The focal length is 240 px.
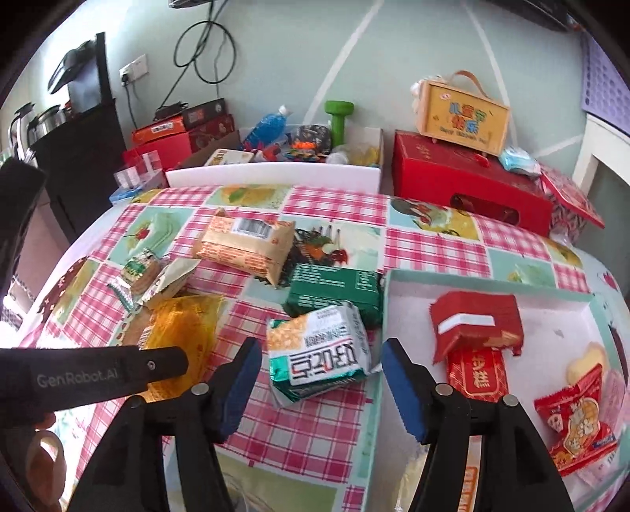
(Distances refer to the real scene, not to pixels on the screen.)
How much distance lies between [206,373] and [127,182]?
56.5 cm

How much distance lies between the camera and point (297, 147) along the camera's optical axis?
1.633ft

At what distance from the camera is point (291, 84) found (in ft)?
1.563

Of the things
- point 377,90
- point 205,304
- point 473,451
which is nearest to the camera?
point 473,451

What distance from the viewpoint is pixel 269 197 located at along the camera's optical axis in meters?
0.304

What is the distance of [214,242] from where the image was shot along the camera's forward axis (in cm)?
21.9

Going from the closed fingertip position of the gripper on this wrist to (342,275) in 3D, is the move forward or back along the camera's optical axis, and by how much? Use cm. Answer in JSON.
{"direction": "forward", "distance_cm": 6.5}

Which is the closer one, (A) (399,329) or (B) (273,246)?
(A) (399,329)

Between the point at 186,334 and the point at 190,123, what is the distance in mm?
553

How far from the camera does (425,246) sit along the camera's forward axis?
243mm

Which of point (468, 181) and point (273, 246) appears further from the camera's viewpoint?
point (468, 181)

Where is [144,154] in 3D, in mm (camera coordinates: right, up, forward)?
(-466, 329, 459)

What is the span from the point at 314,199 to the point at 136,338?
259 mm

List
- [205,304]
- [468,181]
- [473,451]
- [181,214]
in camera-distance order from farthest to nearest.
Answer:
[468,181] → [181,214] → [205,304] → [473,451]

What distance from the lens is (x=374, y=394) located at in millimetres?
153

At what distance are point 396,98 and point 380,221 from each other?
0.427 meters

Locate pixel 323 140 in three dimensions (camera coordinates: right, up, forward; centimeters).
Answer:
(0.9, 32.5, 50.6)

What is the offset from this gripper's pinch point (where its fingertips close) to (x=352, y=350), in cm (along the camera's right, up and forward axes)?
(1.8, -0.5, 0.5)

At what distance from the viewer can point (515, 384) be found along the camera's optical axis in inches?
5.32

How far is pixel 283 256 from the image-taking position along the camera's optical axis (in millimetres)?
225

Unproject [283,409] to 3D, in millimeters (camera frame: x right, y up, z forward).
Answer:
(-24, -90, 147)

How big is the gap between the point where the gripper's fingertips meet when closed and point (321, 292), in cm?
6.1

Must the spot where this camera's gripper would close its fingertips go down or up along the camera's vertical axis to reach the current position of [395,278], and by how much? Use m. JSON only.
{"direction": "up", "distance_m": 0.036}

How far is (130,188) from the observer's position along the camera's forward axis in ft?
1.438

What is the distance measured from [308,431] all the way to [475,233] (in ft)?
0.909

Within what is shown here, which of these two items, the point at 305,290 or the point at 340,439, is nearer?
the point at 340,439

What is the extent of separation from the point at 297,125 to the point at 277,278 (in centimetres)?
52.4
